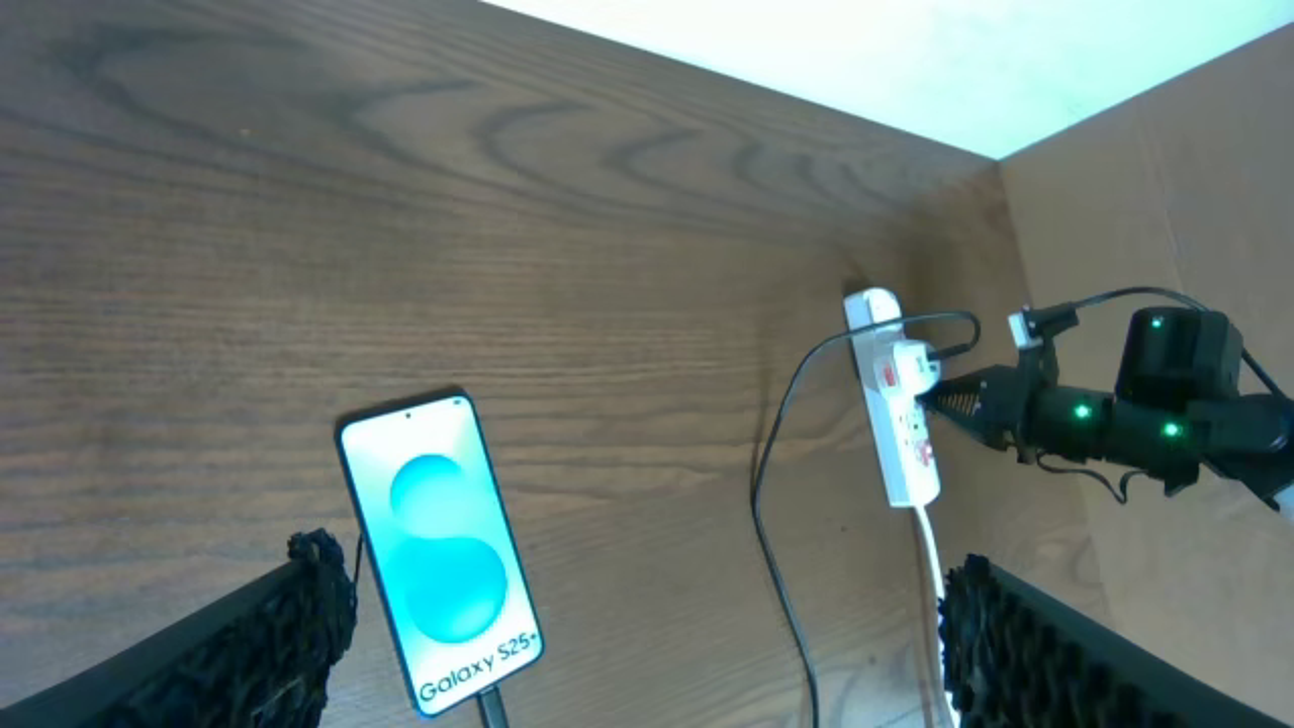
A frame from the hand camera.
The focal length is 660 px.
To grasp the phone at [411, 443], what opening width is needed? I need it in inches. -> about 2.9 in
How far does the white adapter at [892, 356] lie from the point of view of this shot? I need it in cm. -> about 57.7 cm
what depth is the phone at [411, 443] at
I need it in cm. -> about 35.2 cm
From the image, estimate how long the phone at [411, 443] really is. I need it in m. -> about 0.159 m
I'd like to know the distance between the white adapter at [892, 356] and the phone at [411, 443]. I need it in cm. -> about 41.1 cm
